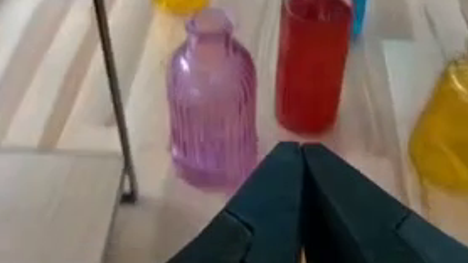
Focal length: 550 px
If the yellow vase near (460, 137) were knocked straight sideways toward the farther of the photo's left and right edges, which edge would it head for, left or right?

Left.

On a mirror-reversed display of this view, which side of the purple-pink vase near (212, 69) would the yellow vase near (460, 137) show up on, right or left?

Left.

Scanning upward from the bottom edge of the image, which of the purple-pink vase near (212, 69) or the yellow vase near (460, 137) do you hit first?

The yellow vase.

